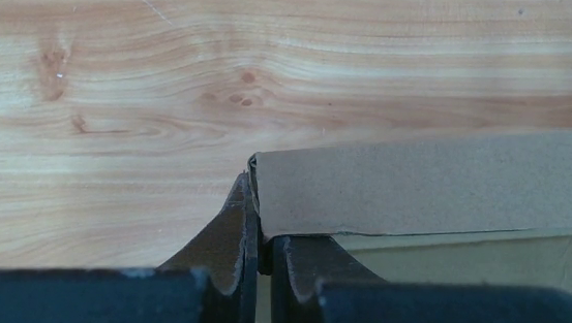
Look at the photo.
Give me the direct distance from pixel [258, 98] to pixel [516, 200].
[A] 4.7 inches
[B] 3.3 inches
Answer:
[A]
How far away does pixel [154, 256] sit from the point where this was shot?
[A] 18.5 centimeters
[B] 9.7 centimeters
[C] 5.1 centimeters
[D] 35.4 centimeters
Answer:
[A]
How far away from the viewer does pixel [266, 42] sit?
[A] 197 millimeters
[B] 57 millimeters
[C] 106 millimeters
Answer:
[A]
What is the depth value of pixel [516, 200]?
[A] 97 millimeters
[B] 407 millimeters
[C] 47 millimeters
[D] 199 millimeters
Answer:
[A]
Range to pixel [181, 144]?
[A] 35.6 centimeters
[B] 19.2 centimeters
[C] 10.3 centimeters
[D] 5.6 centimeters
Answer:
[B]
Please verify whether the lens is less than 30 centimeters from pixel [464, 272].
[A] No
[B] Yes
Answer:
[B]
